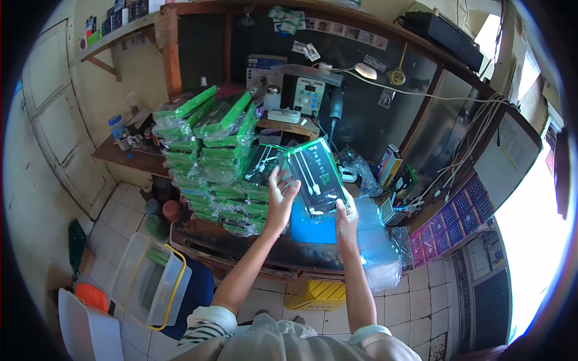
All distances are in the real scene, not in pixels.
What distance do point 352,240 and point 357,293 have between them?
5.09 inches

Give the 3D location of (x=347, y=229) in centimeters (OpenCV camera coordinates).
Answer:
(12.9, 12.1, 37.1)

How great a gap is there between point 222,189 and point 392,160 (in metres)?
0.709

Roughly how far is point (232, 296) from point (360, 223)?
54.3 centimetres

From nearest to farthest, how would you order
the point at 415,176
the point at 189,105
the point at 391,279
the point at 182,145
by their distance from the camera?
the point at 189,105 < the point at 182,145 < the point at 391,279 < the point at 415,176

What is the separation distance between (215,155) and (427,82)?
0.851 metres

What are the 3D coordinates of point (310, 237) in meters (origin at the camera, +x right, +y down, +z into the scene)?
(0.083, 0.221, 0.617)

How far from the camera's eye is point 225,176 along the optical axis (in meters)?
0.438

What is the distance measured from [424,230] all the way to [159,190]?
5.697 feet

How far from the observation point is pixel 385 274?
1.696 feet

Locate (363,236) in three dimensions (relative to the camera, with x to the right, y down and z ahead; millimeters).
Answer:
(287, 235, 627)

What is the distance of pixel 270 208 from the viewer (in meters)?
0.374

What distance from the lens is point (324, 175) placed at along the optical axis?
40.4 cm

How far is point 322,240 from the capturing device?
612mm

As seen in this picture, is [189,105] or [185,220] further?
[185,220]

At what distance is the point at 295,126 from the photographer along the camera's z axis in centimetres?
53.2

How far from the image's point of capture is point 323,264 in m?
0.549

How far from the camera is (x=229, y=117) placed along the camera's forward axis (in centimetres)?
38.1

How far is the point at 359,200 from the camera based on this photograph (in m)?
0.715

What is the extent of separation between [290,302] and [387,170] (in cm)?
97.2

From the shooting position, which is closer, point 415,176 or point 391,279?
point 391,279

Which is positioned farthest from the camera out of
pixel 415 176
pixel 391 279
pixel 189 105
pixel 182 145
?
pixel 415 176
